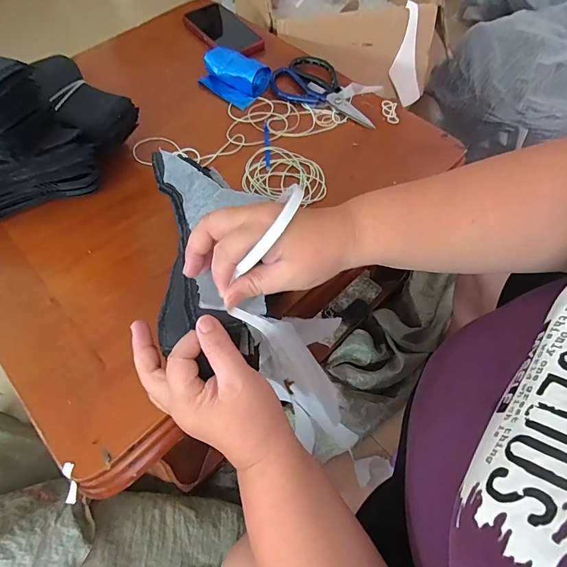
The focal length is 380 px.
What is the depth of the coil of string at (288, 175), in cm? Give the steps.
Opposite edges: (245, 164), (326, 186)
True size across the line of sight ≈ 11.4 cm
Apparent size = √((326 - 245)² + (186 - 164)²) = 84 px
Depth = focal length × true size / apparent size = 380 × 11.4 / 84 = 51.6 cm
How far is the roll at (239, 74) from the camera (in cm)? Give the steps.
Opposite edges: (203, 57), (265, 91)
True size across the line of sight ≈ 11.2 cm
Apparent size = √((265 - 203)² + (91 - 57)²) = 71 px
Depth = focal length × true size / apparent size = 380 × 11.2 / 71 = 59.9 cm
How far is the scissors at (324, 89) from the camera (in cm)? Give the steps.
Opposite edges: (270, 89), (373, 123)
True size across the line of sight ≈ 16.9 cm
Apparent size = √((373 - 270)² + (123 - 89)²) = 108 px
Depth = focal length × true size / apparent size = 380 × 16.9 / 108 = 59.5 cm
